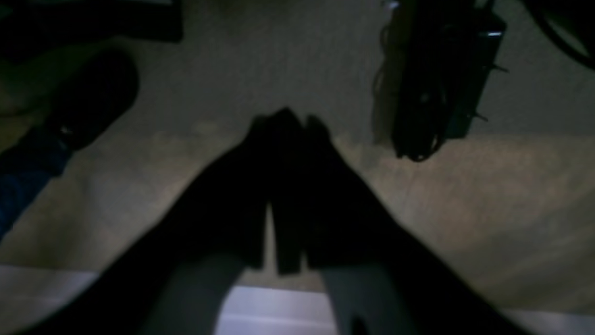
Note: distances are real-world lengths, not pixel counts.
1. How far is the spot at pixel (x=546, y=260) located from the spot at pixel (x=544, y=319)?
25.1 centimetres
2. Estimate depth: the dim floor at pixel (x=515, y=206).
86.2 centimetres
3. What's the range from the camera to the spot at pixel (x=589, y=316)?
112.1 centimetres
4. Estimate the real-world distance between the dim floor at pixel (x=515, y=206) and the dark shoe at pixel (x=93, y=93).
91.2 centimetres
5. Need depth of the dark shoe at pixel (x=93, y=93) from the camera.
61.6 centimetres
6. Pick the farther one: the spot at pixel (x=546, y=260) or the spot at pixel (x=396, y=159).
The spot at pixel (x=546, y=260)
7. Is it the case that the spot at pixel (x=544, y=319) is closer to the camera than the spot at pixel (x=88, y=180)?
No
